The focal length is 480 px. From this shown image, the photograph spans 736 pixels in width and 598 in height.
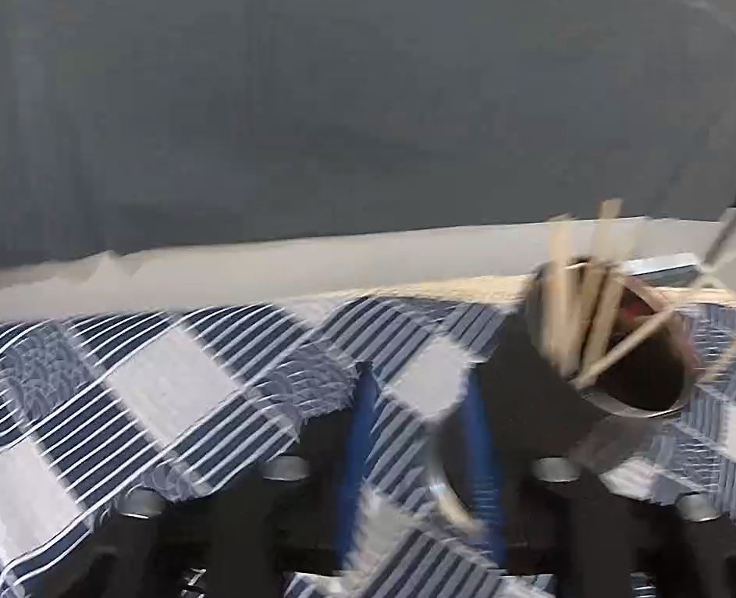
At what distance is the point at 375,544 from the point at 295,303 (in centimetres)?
20.6

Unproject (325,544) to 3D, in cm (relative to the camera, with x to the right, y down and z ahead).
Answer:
(-0.8, 4.0, 7.2)

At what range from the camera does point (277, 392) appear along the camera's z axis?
34.3 cm

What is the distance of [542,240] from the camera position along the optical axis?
1.870ft

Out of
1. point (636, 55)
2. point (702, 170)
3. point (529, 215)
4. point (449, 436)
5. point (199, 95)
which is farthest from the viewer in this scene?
point (702, 170)

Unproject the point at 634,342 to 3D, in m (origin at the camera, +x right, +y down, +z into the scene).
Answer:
(0.140, 0.026, 0.227)

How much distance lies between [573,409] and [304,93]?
11.33 inches

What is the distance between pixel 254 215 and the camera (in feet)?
1.36

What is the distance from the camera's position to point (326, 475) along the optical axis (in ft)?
0.28

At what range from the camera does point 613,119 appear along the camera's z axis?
0.45m

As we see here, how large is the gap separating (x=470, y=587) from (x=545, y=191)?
416 millimetres

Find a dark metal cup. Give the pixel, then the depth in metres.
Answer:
[622, 368], 0.247 metres

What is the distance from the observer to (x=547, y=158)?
469 millimetres

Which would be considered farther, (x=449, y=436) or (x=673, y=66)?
(x=673, y=66)

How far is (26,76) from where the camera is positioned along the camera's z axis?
0.25 m

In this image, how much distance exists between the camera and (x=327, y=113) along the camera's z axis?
360 millimetres

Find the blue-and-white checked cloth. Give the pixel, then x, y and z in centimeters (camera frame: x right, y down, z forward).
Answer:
(122,422), at (-17.2, 8.9, 29.9)

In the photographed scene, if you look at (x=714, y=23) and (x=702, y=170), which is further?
(x=702, y=170)

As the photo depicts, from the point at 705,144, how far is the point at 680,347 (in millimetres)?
508
